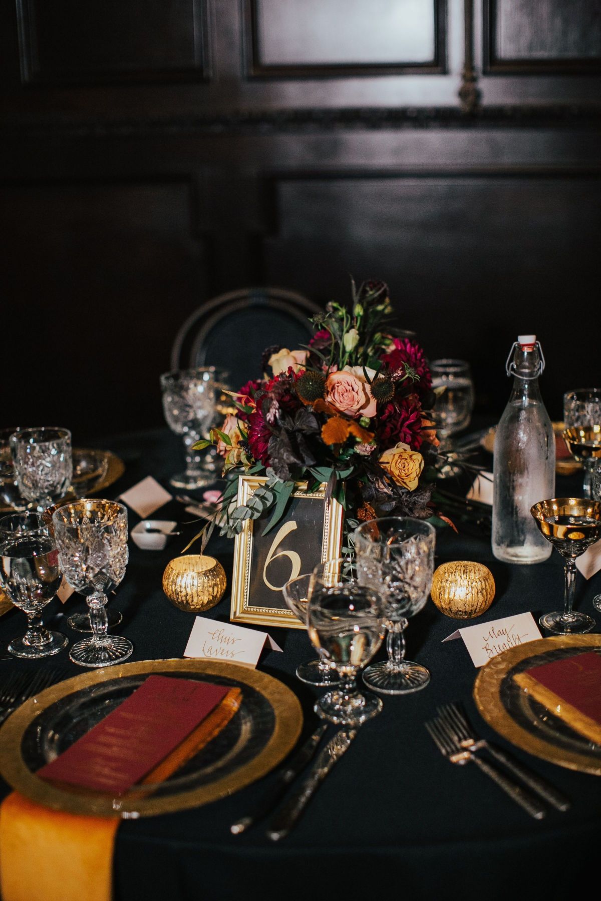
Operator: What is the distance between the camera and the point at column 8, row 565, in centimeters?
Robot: around 154.5 centimeters
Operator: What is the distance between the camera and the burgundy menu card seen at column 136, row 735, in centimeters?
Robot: around 136.0 centimeters
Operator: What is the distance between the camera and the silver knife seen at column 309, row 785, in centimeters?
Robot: around 129.1 centimeters
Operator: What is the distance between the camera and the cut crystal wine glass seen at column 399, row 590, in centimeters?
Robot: around 145.1 centimeters
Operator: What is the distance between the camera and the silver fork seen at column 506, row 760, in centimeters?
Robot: around 132.2 centimeters
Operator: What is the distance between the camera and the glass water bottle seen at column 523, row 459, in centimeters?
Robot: around 179.6 centimeters
